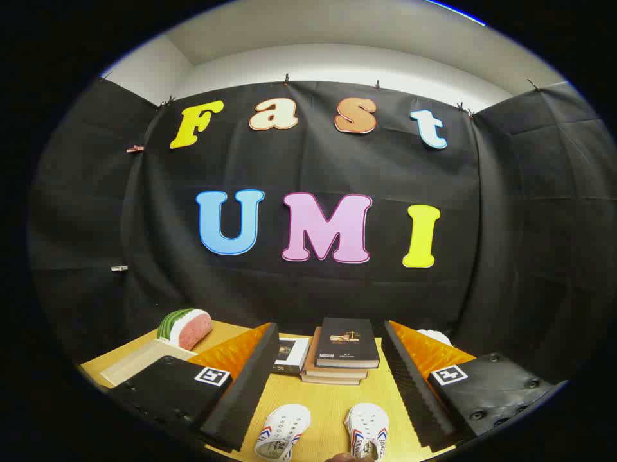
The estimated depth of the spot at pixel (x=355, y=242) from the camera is 85.4cm.
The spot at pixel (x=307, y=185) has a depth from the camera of 86.3cm.
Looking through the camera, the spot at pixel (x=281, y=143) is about 86.6cm away.
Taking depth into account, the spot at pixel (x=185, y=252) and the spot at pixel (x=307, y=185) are 69.0cm apart.
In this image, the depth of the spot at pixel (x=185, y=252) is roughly 90.9cm.
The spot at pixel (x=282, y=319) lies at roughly 88.9cm from the camera.
